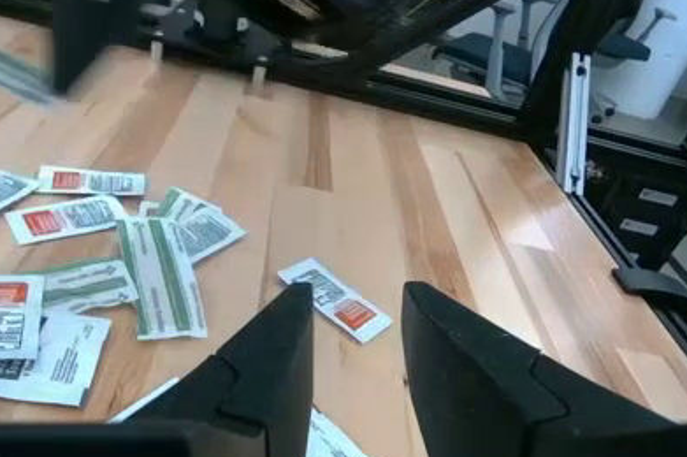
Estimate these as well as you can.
For the fingertips to be even with the green-striped packet at [171, 310], the arm must advance 151 millimetres.
The green-striped strip at [167, 257] sits 224 millimetres from the gripper's fingertips.
With respect to the gripper tips, the lateral displacement of the green-striped packet at [171, 310] is 79 millimetres to the left.
